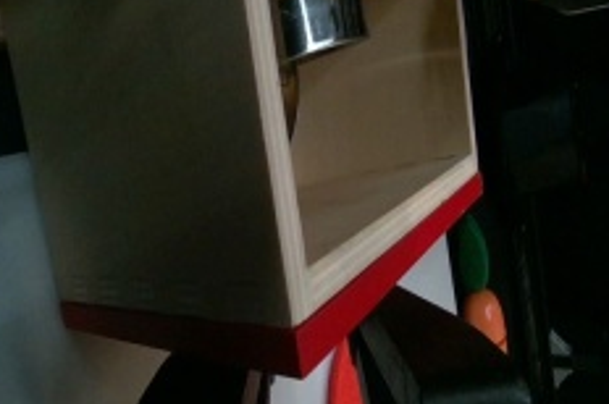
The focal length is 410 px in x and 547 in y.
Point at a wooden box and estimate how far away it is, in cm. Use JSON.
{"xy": [182, 208], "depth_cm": 7.1}
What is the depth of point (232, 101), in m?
0.06
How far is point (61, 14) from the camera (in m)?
0.08
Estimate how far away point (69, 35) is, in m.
0.08
